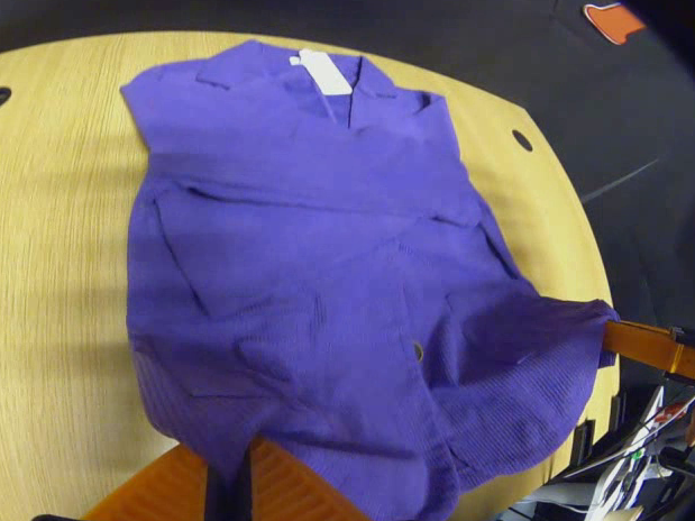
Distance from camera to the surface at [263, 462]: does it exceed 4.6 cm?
Yes.
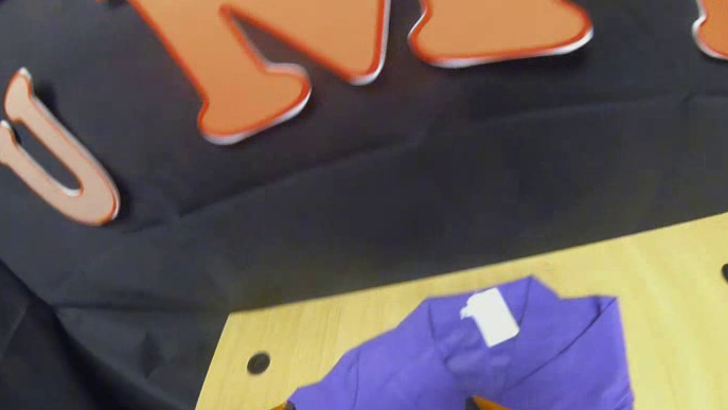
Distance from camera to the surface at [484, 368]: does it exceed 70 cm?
No.
